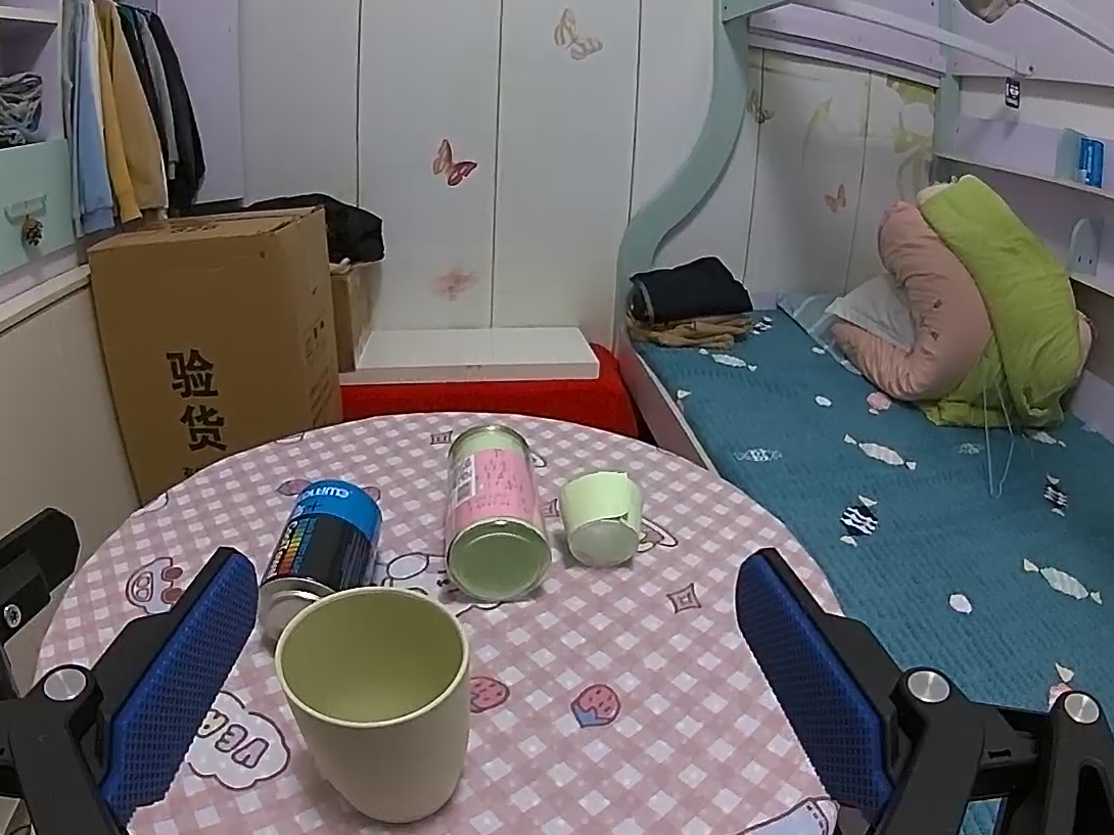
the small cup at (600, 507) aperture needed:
2 in.
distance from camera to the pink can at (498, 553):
15 in.
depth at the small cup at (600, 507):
17 in.
